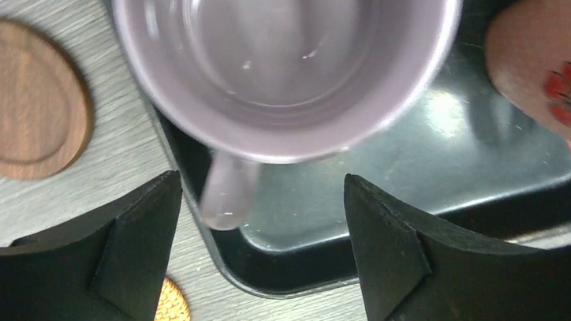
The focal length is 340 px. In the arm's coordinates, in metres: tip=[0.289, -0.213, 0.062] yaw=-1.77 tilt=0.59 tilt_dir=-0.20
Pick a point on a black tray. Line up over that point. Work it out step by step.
Black tray: pixel (465, 160)
Where the gripper would land: (262, 147)
Error right in the picture ≈ 0.117 m
Error up in the picture ≈ -0.007 m
Picture right, in the arm's axes = (cos(yaw), sin(yaw)) = (cos(-1.77), sin(-1.77)) = (-0.198, -0.980)
Picture up, in the arm's axes = (-sin(yaw), cos(yaw)) = (0.980, -0.198)
Move = error right * picture right + error up * picture up = 0.117 * (-0.198, -0.980) + (-0.007) * (0.980, -0.198) = (-0.030, -0.113) m
Goal = tip + move = (0.289, -0.213) + (-0.030, -0.113) = (0.259, -0.326) m
Length of the move = sqrt((-0.030)^2 + (-0.113)^2) = 0.117 m
Lined up already (within 0.02 m)? 0.117 >= 0.02, so no
